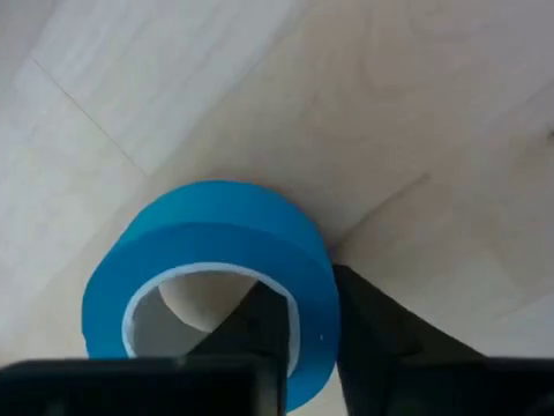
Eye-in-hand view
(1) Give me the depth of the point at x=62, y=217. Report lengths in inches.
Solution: 4.5 inches
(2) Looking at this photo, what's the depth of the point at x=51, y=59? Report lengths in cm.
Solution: 9.7 centimetres
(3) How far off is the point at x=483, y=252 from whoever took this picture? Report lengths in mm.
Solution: 96 millimetres
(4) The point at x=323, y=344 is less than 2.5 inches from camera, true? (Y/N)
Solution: N
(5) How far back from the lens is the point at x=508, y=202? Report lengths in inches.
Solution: 3.5 inches
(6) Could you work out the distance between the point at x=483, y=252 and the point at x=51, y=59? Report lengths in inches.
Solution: 4.8 inches
